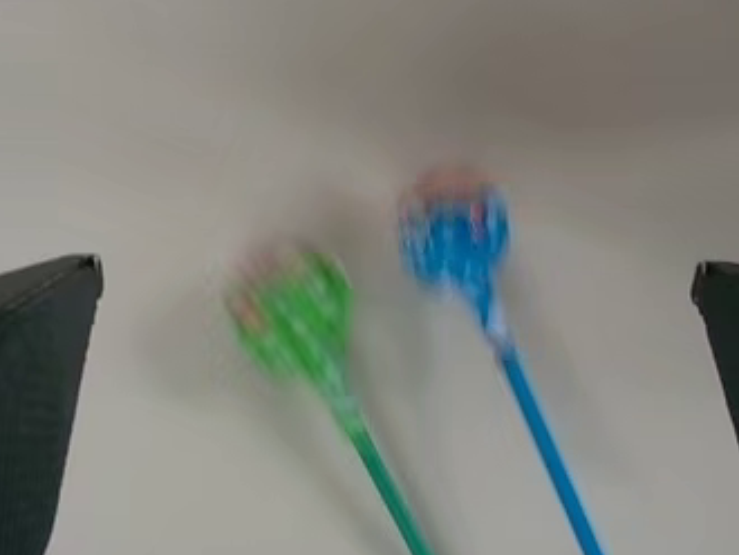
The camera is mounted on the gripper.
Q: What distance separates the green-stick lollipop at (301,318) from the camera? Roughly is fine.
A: 7 in.
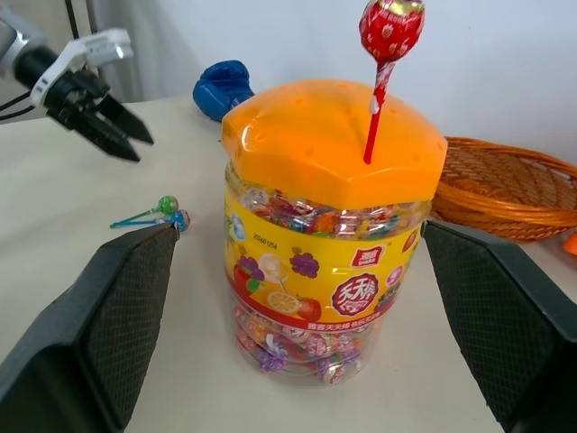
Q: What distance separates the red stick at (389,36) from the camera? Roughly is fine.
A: 6 in.
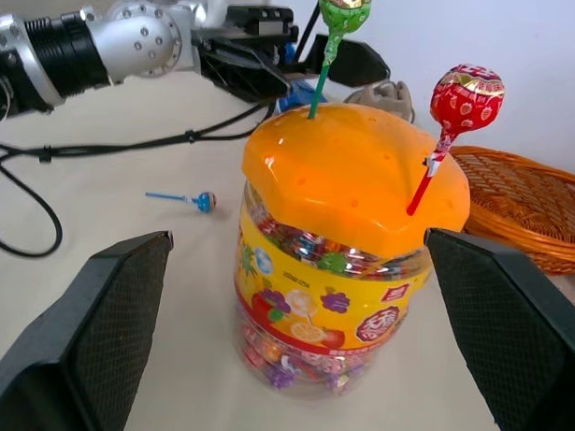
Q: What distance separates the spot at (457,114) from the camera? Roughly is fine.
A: 6 in.
